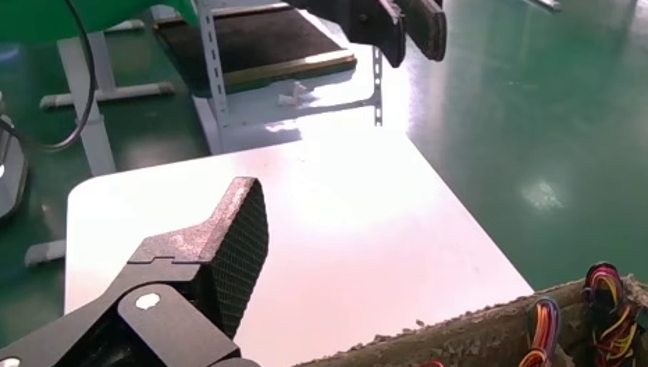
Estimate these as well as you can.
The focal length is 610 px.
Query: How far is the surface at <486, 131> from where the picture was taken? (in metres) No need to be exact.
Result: Depth: 2.32 m.
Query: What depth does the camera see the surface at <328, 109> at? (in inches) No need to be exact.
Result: Depth: 76 in.
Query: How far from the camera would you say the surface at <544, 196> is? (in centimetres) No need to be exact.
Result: 195 cm.
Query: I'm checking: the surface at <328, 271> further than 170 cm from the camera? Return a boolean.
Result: False
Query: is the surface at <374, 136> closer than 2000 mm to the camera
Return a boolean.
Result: True
